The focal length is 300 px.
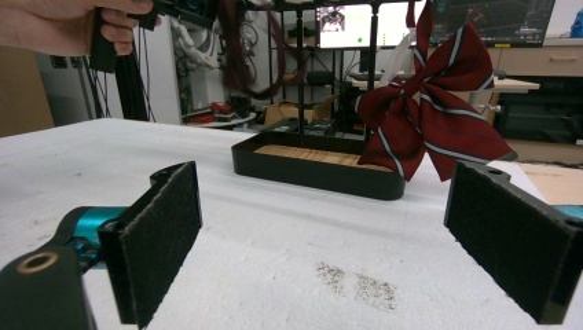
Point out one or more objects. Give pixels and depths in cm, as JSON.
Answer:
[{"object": "bow", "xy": [431, 117], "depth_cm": 27.2}, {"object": "rack", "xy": [316, 171], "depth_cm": 30.8}]

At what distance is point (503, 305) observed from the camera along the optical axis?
0.168 meters

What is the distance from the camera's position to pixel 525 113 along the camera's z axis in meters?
2.116

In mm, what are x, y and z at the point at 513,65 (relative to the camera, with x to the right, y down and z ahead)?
(1483, -662, 1979)

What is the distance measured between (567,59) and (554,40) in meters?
0.148

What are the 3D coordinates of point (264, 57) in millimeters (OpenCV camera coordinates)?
(-293, -1176, 3271)

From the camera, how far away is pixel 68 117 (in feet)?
6.497

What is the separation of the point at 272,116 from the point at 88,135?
238.3cm

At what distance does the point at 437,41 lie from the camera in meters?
1.648

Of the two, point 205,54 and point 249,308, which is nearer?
point 249,308

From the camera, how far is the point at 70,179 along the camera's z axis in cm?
34.5

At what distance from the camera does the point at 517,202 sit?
72mm

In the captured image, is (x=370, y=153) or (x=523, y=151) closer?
(x=370, y=153)

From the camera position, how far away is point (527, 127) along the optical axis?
2.140 metres

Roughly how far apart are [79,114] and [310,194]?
2183mm

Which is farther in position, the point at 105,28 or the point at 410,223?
the point at 105,28

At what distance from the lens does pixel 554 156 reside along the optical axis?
2.110 m

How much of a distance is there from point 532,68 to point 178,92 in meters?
2.653
